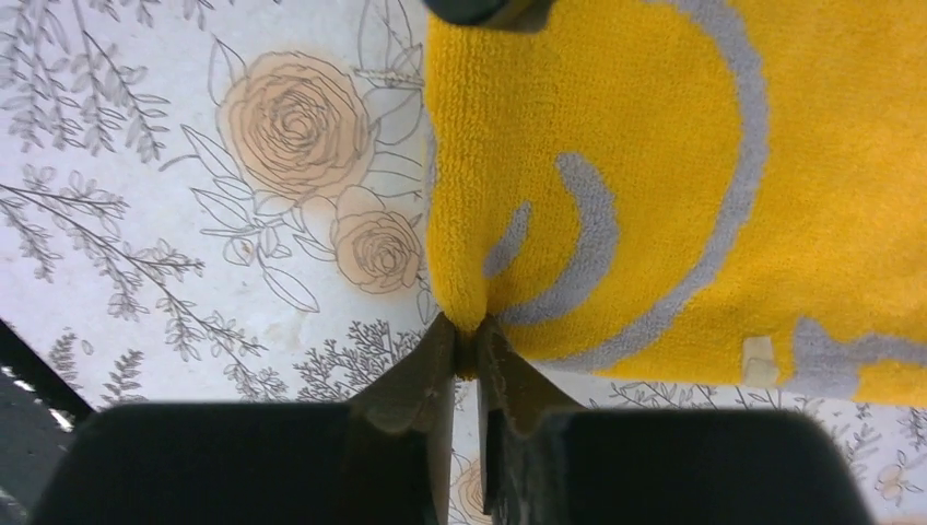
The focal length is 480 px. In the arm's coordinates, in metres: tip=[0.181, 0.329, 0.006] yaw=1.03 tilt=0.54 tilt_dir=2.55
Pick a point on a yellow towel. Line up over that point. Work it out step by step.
Yellow towel: pixel (677, 221)
Going straight down, the gripper lands at: (465, 323)
Gap right in the picture ≈ 0.059 m
Gap up in the picture ≈ 0.034 m
Picture right, in the arm's axes = (cos(yaw), sin(yaw)) = (cos(1.03), sin(1.03)) = (0.515, 0.857)
Picture up, in the arm's axes = (-sin(yaw), cos(yaw)) = (-0.857, 0.515)
Move = gap right * picture right + gap up * picture up = 0.059 * (0.515, 0.857) + 0.034 * (-0.857, 0.515) = (0.001, 0.068) m
Goal = tip + move = (0.181, 0.329) + (0.001, 0.068) = (0.182, 0.397) m
Length of the move = sqrt(0.001^2 + 0.068^2) = 0.068 m
Lined up already (within 0.02 m)? 0.068 >= 0.02, so no
